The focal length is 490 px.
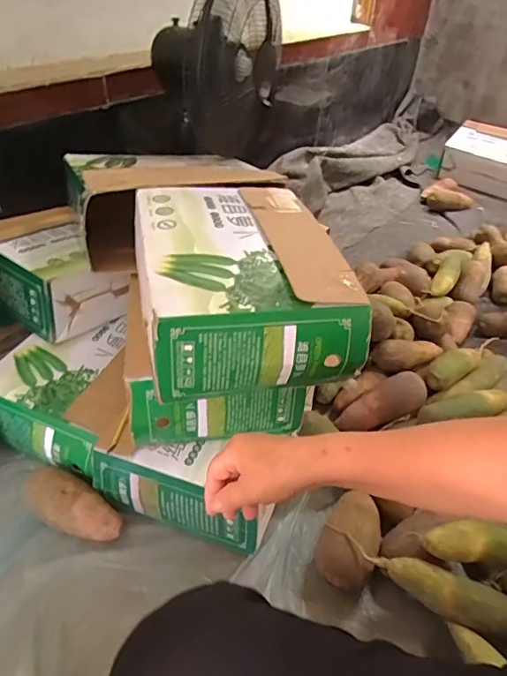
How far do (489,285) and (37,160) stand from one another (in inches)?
47.47

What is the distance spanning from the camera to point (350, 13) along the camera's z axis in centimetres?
179.0

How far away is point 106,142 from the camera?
1.099 metres

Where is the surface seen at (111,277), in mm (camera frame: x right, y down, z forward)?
(-269, -115, 931)

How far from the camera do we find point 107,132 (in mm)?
1090

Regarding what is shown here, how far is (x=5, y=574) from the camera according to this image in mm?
718

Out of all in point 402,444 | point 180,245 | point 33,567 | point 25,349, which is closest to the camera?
point 402,444

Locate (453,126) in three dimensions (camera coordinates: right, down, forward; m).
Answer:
(0.946, -1.001, 2.324)

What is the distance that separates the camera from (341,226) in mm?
1722

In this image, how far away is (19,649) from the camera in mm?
651

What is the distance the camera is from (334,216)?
1734mm

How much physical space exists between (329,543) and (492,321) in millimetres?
791

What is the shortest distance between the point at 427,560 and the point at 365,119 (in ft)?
6.321

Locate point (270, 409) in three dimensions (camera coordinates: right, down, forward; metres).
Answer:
(0.026, 0.106, 0.733)

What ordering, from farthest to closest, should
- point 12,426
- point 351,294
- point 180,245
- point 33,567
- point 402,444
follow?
point 12,426 > point 33,567 > point 180,245 > point 351,294 > point 402,444

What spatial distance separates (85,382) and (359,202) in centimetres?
127.3

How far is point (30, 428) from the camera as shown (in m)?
0.808

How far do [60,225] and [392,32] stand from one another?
1.643 meters

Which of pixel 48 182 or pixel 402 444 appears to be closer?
pixel 402 444

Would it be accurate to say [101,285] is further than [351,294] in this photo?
Yes

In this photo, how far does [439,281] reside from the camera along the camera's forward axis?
4.129 feet

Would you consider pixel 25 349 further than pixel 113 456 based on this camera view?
Yes

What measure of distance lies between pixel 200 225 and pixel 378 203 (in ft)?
4.144
